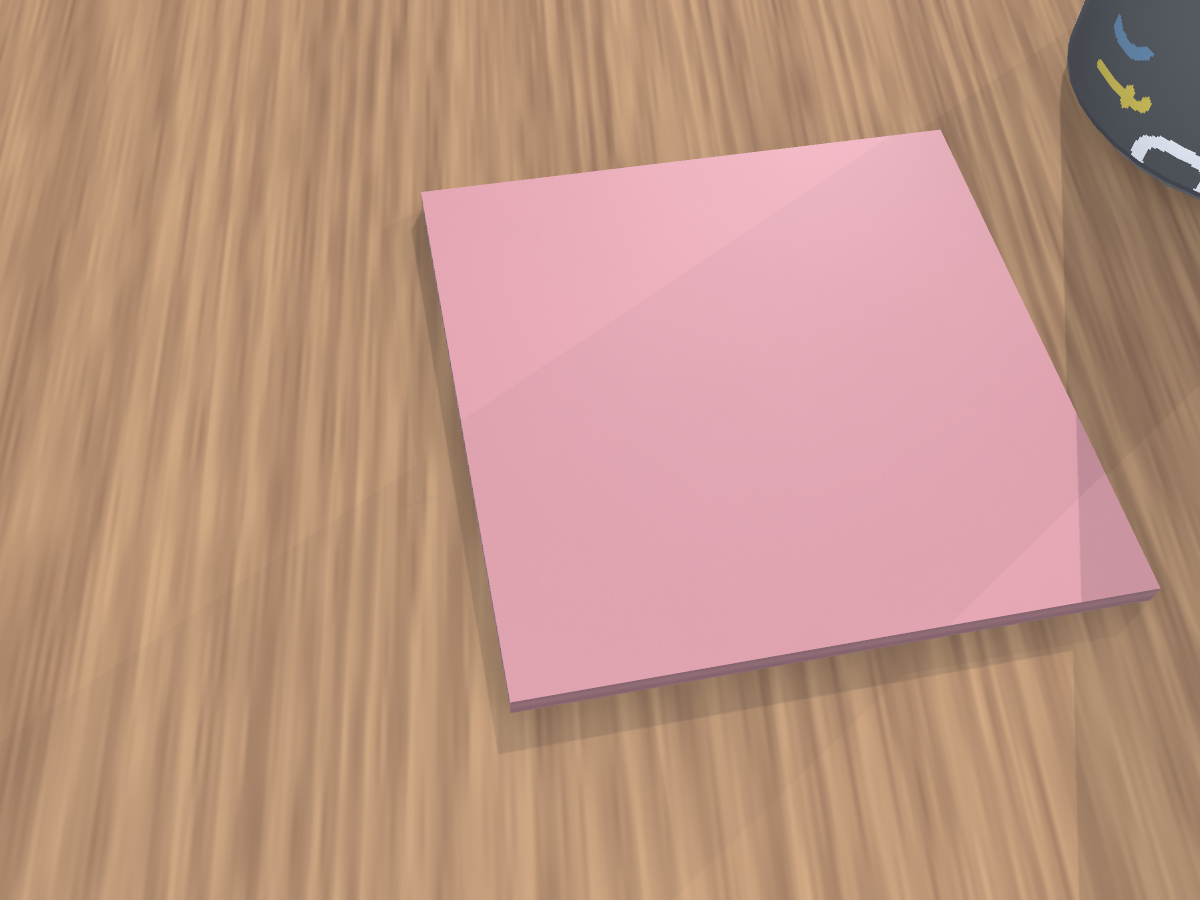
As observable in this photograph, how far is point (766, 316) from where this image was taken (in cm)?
21.4

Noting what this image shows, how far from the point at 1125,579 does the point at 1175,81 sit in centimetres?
8.9

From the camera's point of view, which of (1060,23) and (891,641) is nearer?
(891,641)

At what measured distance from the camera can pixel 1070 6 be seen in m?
0.265

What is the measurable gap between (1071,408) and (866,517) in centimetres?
4.0

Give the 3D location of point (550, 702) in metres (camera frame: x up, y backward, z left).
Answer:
(-0.034, -0.179, 0.007)

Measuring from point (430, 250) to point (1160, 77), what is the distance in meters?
0.127

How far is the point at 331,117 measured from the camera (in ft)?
0.789

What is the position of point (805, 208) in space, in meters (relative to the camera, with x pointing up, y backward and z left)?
(0.042, -0.227, -0.036)

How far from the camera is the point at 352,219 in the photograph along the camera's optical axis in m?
0.227

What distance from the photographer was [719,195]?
0.748 ft

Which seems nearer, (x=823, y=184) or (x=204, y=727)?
(x=204, y=727)

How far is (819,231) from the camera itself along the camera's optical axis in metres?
0.224

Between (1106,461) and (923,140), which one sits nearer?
(1106,461)

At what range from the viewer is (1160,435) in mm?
208

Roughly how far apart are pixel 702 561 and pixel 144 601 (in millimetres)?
80

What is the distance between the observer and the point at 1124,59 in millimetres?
228
